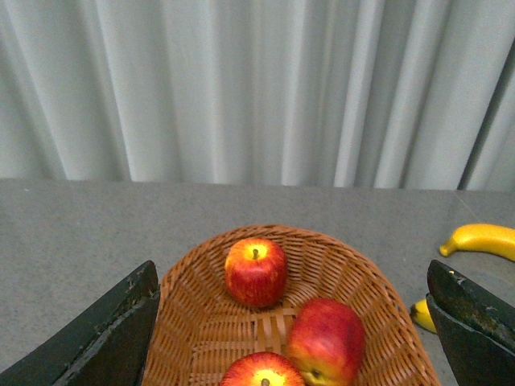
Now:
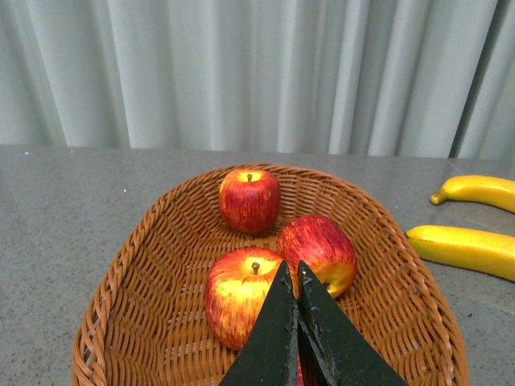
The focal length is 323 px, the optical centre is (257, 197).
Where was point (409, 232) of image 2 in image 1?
[417, 304]
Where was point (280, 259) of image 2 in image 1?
[289, 371]
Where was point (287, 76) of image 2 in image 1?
[292, 112]
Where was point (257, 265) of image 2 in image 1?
[266, 381]
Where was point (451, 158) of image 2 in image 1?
[459, 189]
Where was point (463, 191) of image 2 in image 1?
[473, 242]
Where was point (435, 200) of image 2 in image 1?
[444, 252]
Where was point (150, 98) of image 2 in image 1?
[151, 133]
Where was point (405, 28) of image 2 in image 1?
[415, 65]
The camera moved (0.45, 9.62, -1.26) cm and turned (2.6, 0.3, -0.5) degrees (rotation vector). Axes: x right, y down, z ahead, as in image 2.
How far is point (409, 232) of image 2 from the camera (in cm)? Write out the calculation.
Match in image 1: (417, 304)
Lens distortion: small
Without the rotation = (417, 304) rotated by (-2.6, -0.3, 0.5) degrees = (416, 322)
Shift in y = 322 - 232 = 90 px
Pixels from centre = 322 - 197 = 125 px
Depth = (focal length * move down - pixels from centre * move ahead) / shift = (323 * 9.62 - 125 * (-1.26)) / 90 = (3107.26 - (-157.5)) / 90 = 3264.76 / 90 = 36.3 cm
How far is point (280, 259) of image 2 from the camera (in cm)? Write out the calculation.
Match in image 1: (289, 371)
Lens distortion: small
Without the rotation = (289, 371) rotated by (-2.6, -0.3, 0.5) degrees = (286, 391)
Shift in y = 391 - 259 = 132 px
Pixels from centre = 391 - 197 = 194 px
Depth = (focal length * move down - pixels from centre * move ahead) / shift = (323 * 9.62 - 194 * (-1.26)) / 132 = (3107.26 - (-244.44)) / 132 = 3351.7 / 132 = 25.4 cm
